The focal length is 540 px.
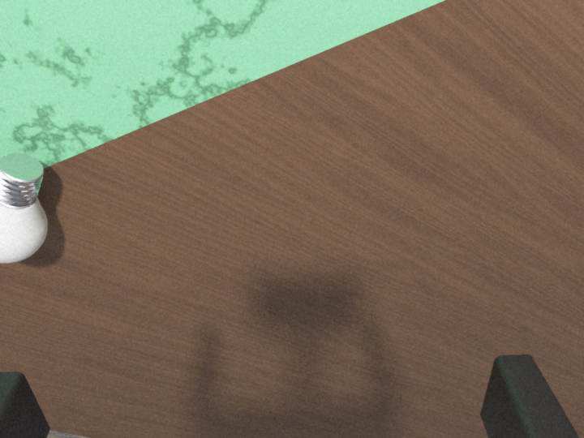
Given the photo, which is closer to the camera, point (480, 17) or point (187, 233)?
point (480, 17)

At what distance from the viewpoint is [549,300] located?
530 mm

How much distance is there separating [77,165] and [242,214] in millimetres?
121

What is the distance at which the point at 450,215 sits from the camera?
43.2 cm

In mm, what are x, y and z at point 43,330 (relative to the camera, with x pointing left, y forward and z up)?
(227, 493, -102)

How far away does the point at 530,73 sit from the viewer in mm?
345

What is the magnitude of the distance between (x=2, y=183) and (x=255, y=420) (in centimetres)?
44.6

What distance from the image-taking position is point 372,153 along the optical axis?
0.381 metres

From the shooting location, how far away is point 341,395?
0.633 metres

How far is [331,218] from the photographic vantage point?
42.3 centimetres

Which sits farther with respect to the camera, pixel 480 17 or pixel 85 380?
pixel 85 380

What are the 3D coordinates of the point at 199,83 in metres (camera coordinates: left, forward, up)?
(0.057, 0.330, 0.082)

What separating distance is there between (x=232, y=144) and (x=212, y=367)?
0.951 ft

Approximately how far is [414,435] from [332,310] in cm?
33.1

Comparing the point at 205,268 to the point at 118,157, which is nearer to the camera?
the point at 118,157

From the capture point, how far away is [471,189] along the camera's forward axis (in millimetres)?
414

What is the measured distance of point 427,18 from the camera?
0.313 m
